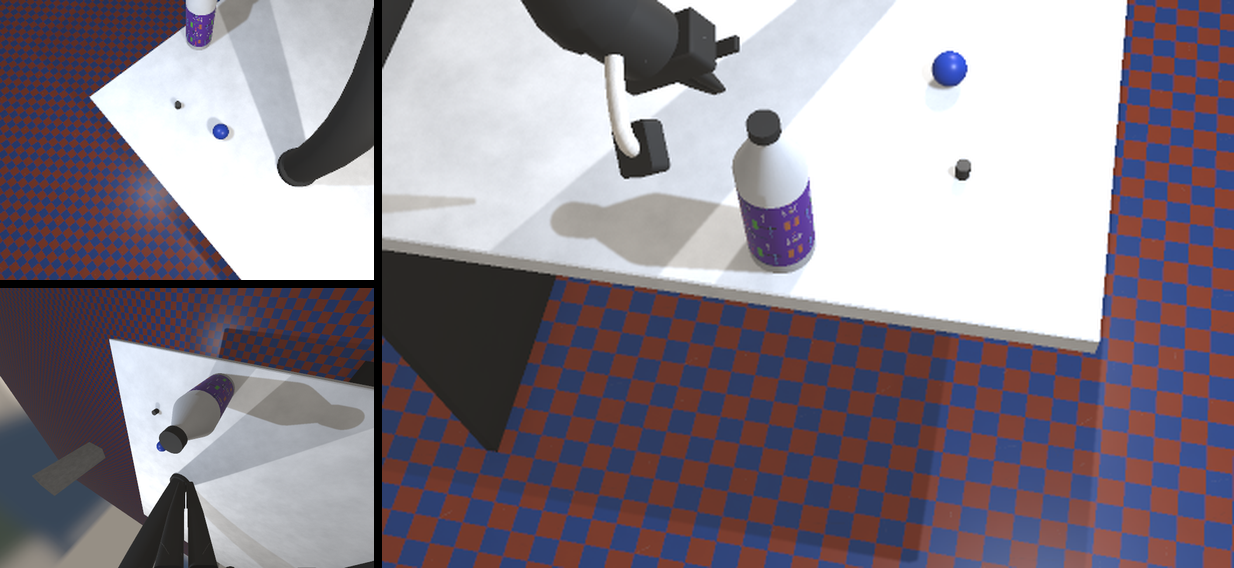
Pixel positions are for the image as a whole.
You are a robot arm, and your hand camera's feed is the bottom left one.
**I need to know which is nearer the camera, the ball near (160, 447) or the bottle near (197, 412).
A: the bottle
B: the ball**
A: the bottle

**Relative to the camera, is the spot at (114, 320) nearer than the cap near (156, 412)?
A: Yes
B: No**
B: No

**When you look at this photo, can you tell me which of the two, the spot at (199, 377) or the spot at (150, 406), is positioned farther away from the camera that took it?
A: the spot at (150, 406)
B: the spot at (199, 377)**
A: the spot at (150, 406)

**From where this photo was taken, how far away is the spot at (217, 376)?
A: 0.263m
B: 1.633m
C: 0.889m
D: 0.484m**
A: 0.263m

**Report the point-to-point distance between the spot at (213, 427) and the bottle near (197, 412).
A: 0.058m
B: 0.036m**
B: 0.036m

**Compute the norm of the vector from the ball near (160, 447) to the cap near (156, 412).
A: 0.071m
B: 0.123m**
B: 0.123m

**Check which of the spot at (61, 460) and the spot at (207, 342) is farther from the camera.
A: the spot at (207, 342)
B: the spot at (61, 460)**
B: the spot at (61, 460)

